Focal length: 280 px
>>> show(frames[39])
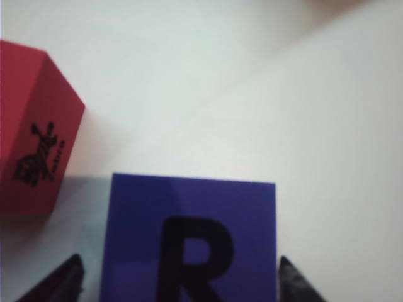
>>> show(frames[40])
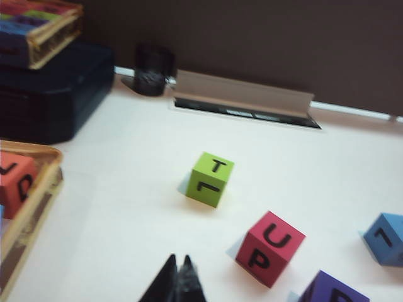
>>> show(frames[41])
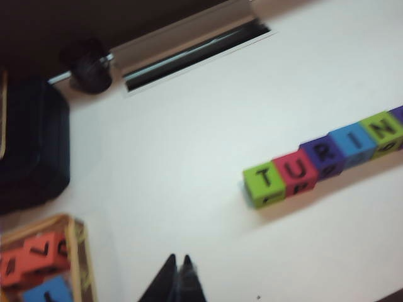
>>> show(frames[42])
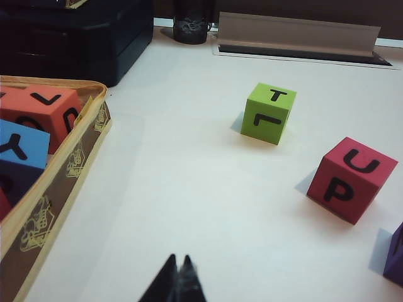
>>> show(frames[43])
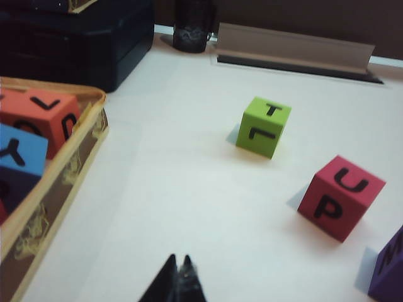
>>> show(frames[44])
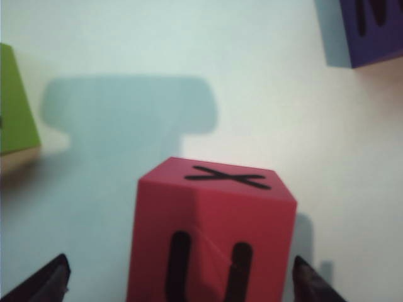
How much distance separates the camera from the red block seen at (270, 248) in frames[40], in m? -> 0.301 m
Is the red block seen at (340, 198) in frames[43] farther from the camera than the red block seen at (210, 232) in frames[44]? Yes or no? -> yes
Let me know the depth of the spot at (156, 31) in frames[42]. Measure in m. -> 0.661 m
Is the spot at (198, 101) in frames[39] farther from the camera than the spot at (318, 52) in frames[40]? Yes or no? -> no
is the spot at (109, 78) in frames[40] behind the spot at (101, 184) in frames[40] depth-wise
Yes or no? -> yes
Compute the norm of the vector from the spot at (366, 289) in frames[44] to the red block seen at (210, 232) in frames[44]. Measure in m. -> 0.101 m
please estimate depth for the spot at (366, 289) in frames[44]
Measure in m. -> 0.141 m
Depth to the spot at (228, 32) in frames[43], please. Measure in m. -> 0.649 m
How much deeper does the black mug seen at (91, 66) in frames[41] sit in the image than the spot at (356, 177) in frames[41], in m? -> 0.180 m
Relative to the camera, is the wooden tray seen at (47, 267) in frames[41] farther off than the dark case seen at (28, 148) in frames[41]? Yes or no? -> no
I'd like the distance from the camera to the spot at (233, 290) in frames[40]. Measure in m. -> 0.307 m
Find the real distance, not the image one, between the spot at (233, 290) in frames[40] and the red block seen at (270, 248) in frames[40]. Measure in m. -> 0.061 m
